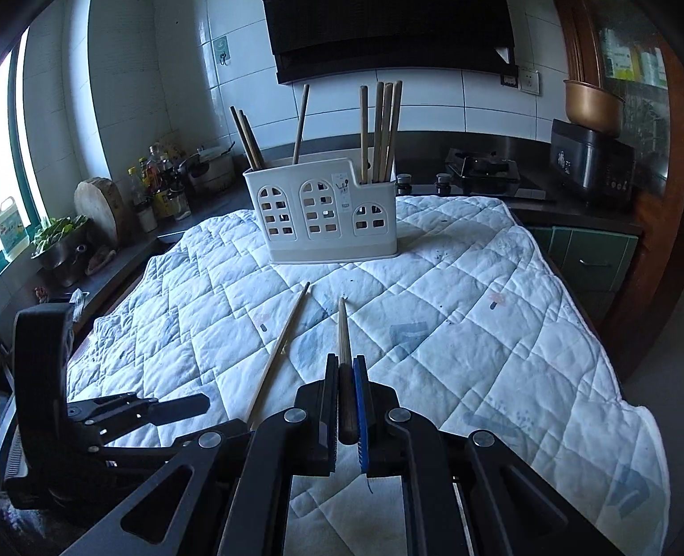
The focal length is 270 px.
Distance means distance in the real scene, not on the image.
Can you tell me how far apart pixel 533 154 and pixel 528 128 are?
0.111 m

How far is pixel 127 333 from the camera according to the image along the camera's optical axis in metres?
0.316

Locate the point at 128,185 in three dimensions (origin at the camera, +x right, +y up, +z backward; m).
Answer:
(-0.856, 0.389, -0.807)

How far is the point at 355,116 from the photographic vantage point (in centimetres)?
93.4

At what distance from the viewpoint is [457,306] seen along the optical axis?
0.276 metres

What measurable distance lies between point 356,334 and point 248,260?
0.788 ft

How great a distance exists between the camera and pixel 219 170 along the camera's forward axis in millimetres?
945

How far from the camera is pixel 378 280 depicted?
1.099 ft

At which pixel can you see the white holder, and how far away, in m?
[325,214], 0.346 m

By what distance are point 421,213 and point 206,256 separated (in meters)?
0.404

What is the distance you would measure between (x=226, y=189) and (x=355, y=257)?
85.4 cm

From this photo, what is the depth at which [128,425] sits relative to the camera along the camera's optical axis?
0.425 feet

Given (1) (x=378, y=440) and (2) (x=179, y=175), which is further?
(2) (x=179, y=175)

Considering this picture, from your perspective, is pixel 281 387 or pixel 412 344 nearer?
pixel 281 387

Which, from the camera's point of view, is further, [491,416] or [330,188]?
[330,188]

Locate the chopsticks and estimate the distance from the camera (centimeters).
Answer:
(378, 125), 24.2 centimeters

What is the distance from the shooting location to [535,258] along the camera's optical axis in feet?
1.063

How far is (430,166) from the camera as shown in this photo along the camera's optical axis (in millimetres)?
857

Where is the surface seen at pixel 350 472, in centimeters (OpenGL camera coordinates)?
(0.6, -13.4, -15.5)
